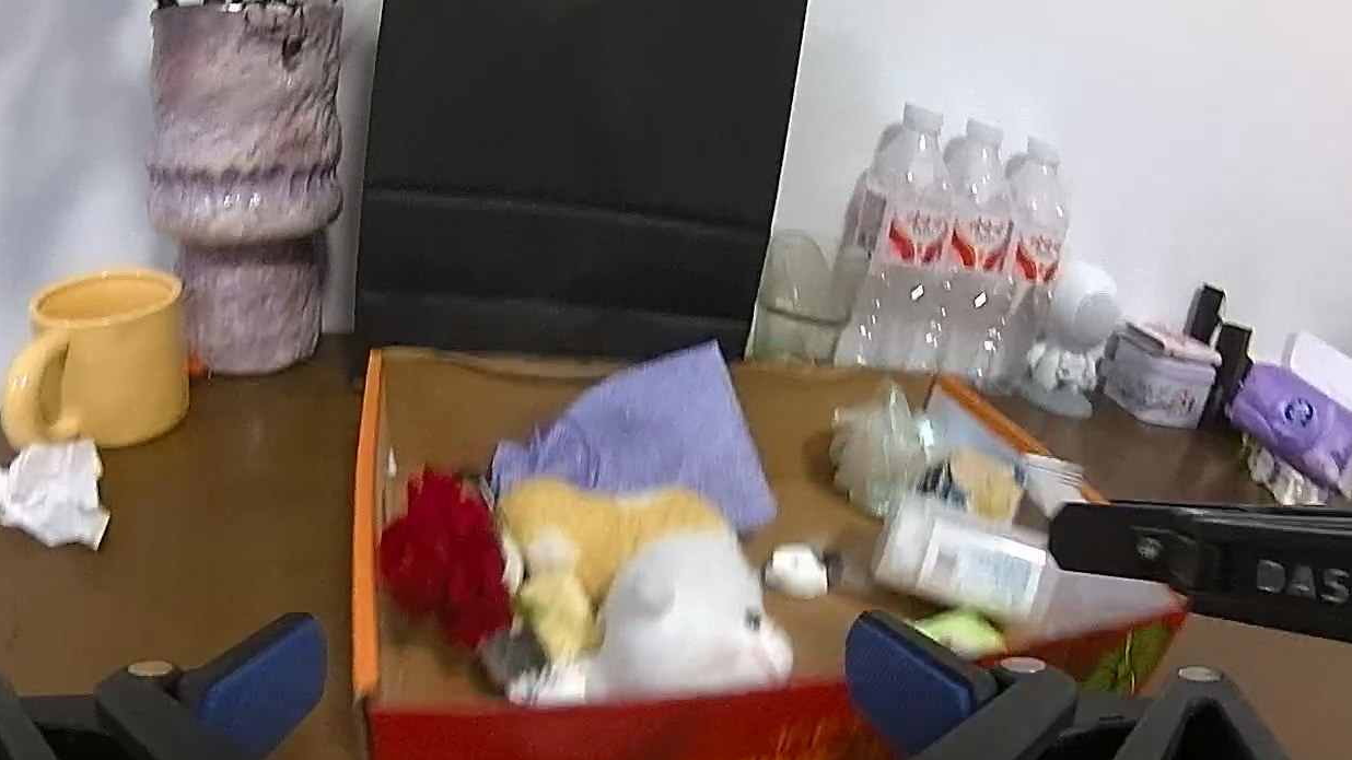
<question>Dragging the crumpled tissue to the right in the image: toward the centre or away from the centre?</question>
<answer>toward the centre</answer>
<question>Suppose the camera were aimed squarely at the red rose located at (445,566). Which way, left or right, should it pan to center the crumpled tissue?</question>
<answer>left</answer>
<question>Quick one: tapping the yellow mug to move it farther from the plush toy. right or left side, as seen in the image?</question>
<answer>right</answer>
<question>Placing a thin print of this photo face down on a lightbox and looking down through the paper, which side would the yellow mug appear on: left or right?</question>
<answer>right</answer>
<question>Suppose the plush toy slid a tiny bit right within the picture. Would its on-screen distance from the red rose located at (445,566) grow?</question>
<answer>yes</answer>
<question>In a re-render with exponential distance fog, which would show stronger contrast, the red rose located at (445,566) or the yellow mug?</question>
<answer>the red rose</answer>
